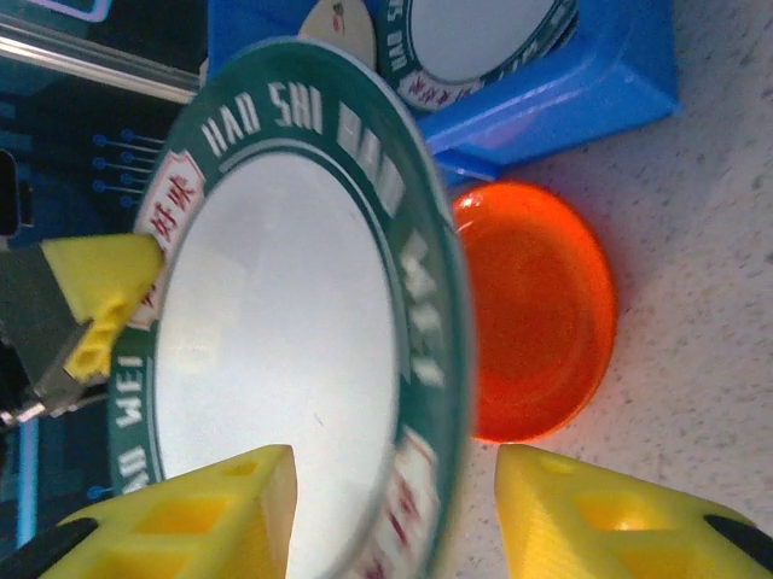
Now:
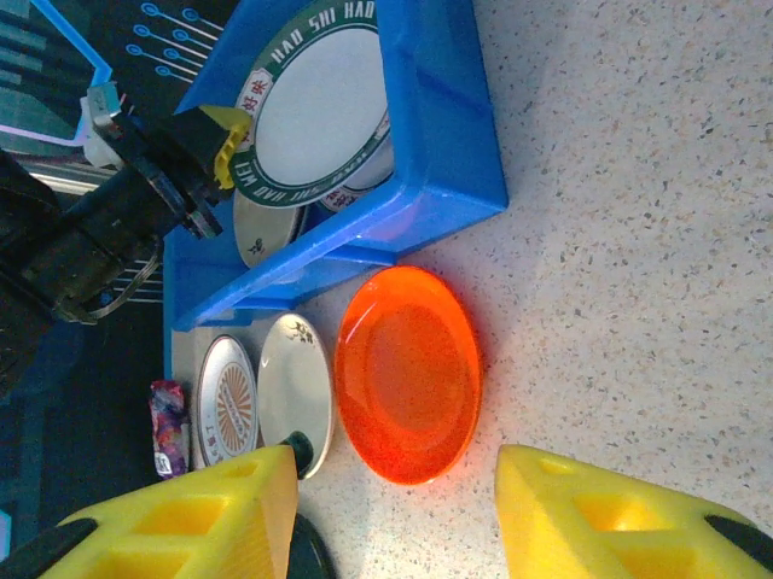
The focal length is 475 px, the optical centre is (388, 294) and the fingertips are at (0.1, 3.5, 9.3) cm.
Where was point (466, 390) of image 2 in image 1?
[583, 340]
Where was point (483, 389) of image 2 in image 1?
[612, 341]
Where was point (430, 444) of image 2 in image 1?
[523, 400]
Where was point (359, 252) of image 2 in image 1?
[461, 160]
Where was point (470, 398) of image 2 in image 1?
[589, 351]
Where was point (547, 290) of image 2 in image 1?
[724, 225]
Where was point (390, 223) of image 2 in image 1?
[525, 120]
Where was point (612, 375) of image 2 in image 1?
out of view
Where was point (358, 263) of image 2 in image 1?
[455, 173]
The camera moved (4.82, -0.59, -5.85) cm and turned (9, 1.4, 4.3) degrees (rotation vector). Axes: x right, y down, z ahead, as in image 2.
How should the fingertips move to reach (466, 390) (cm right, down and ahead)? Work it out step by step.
Same point in image 1: (583, 340)
Lens distortion: small
Corrected for the turn = (583, 340) rotated by (-9, -1.4, -4.3) degrees = (580, 401)
Parallax in x = 580 − 466 = 114 px
Pixels from centre = 580 − 388 = 192 px
Depth = (focal length × move right − pixels from centre × move ahead) ÷ parallax = (475 × 4.82 − 192 × (-5.85)) ÷ 114 = (2289.5 − (-1123.2)) ÷ 114 = 3412.7 ÷ 114 = 29.9 cm
Right of the camera = (x − centre x) × depth ÷ focal length = (466 − 388) × 29.9 ÷ 475 = 4.9 cm
Down from the camera = (y − centre y) × depth ÷ focal length = (390 − 294) × 29.9 ÷ 475 = 6.0 cm
Offset = (right, down, depth) − fingertips = (4.9, 6.0, 29.9) − (0.1, 3.5, 9.3) = (4.8, 2.5, 20.6) cm
Is that point where the fingertips would close? no
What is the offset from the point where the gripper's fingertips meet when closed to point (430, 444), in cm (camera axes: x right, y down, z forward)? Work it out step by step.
Same point in image 1: (523, 400)
Lens distortion: small
Corrected for the turn = (523, 400) rotated by (-9, -1.4, -4.3) degrees = (527, 470)
Parallax in x = 527 − 430 = 97 px
Pixels from centre = 527 − 388 = 139 px
Depth = (focal length × move right − pixels from centre × move ahead) ÷ parallax = (475 × 4.82 − 139 × (-5.85)) ÷ 97 = (2289.5 − (-813.15)) ÷ 97 = 3102.65 ÷ 97 = 32.0 cm
Right of the camera = (x − centre x) × depth ÷ focal length = (430 − 388) × 32.0 ÷ 475 = 2.8 cm
Down from the camera = (y − centre y) × depth ÷ focal length = (444 − 294) × 32.0 ÷ 475 = 10.1 cm
Offset = (right, down, depth) − fingertips = (2.8, 10.1, 32.0) − (0.1, 3.5, 9.3) = (2.7, 6.6, 22.7) cm
Is that point where the fingertips would close? no
